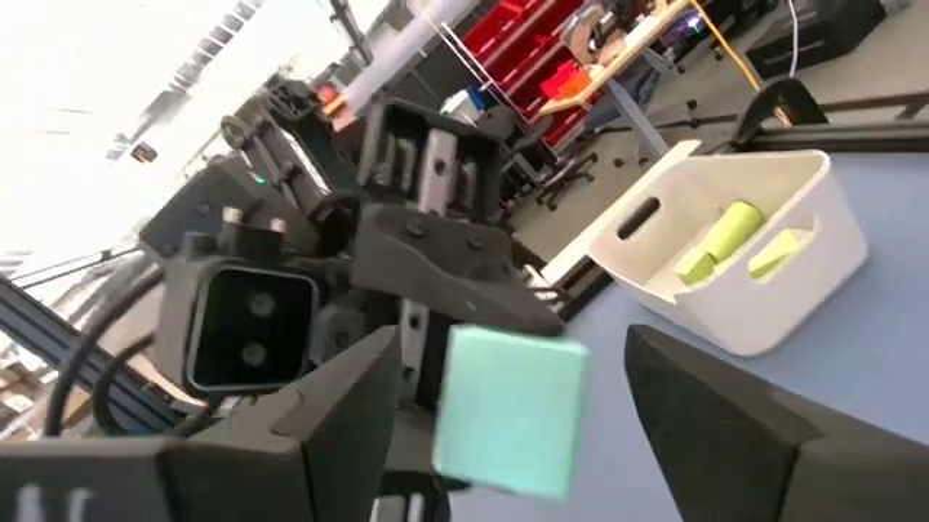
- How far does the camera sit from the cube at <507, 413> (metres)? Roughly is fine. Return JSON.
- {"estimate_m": 0.10}
